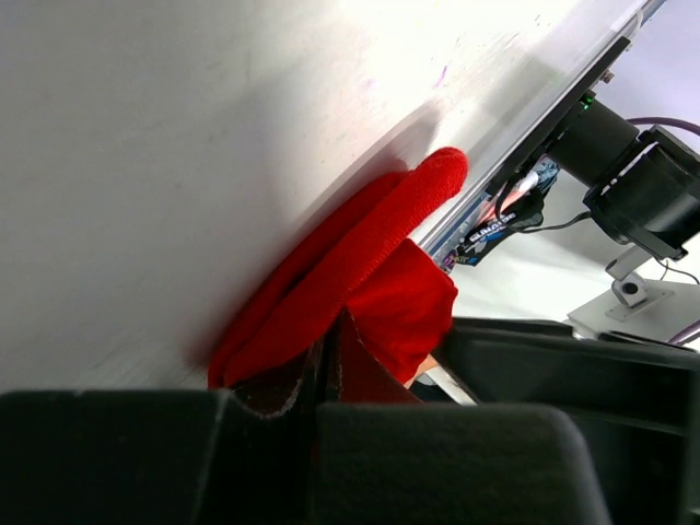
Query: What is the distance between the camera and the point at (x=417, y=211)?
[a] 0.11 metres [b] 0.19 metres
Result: [a] 0.11 metres
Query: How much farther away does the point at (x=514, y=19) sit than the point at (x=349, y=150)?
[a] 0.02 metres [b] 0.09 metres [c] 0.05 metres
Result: [a] 0.02 metres
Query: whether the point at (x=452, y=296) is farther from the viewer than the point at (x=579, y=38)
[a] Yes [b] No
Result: [b] No
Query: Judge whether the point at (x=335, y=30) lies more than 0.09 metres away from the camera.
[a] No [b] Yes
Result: [a] No
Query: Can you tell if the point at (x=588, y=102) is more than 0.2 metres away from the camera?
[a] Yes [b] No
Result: [a] Yes
